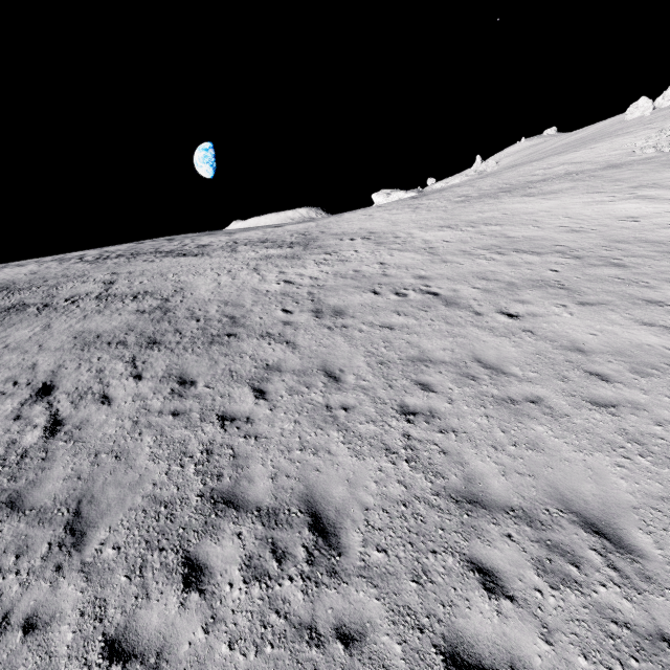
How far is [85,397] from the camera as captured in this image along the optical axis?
29.9 feet

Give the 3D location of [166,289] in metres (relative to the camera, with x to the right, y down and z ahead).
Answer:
(-9.13, -2.47, 18.20)

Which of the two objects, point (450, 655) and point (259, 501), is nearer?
point (450, 655)

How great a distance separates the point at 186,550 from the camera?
5.18 m

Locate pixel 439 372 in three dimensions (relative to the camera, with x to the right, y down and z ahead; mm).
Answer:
(2701, 964, 8688)

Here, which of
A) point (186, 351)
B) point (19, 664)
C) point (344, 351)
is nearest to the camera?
point (19, 664)

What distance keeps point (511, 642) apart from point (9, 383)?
44.5 feet

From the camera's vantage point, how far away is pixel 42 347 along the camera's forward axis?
12.5 m

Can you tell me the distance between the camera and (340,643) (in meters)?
4.05

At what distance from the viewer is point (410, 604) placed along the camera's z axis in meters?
4.35

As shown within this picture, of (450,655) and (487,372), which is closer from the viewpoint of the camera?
(450,655)

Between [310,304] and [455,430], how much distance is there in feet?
27.2

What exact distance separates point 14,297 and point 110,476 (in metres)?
21.1

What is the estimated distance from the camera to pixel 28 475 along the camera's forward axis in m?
6.71

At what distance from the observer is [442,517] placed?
5336mm

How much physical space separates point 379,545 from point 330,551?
0.74 m

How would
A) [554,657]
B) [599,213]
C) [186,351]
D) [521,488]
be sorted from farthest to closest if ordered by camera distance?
[599,213], [186,351], [521,488], [554,657]

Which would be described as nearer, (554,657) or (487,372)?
(554,657)

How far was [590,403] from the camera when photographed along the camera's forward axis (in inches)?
283

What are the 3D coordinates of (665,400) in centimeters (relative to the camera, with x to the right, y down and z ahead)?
(694, 138, 704)

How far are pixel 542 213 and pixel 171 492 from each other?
76.5 ft

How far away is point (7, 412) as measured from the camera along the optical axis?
871 centimetres

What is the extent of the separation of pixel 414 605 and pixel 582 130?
90.5 metres
